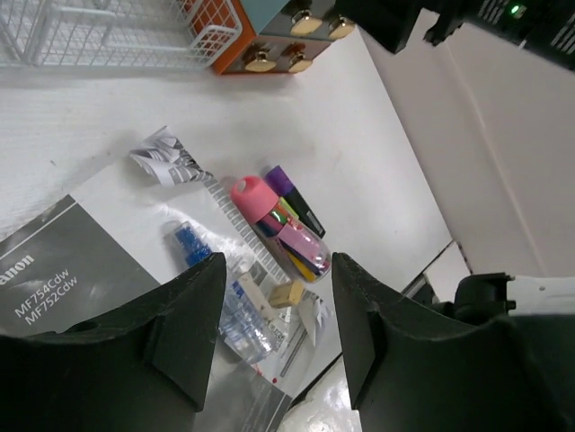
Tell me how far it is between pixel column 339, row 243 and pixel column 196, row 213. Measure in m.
Around 0.229 m.

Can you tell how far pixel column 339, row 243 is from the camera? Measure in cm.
Around 48.2 cm.

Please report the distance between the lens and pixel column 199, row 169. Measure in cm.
It's about 29.2 cm away.

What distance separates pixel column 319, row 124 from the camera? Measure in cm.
54.4 cm, roughly.

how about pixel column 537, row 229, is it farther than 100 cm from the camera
no

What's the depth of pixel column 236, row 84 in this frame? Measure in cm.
It's roughly 44.0 cm from the lens.

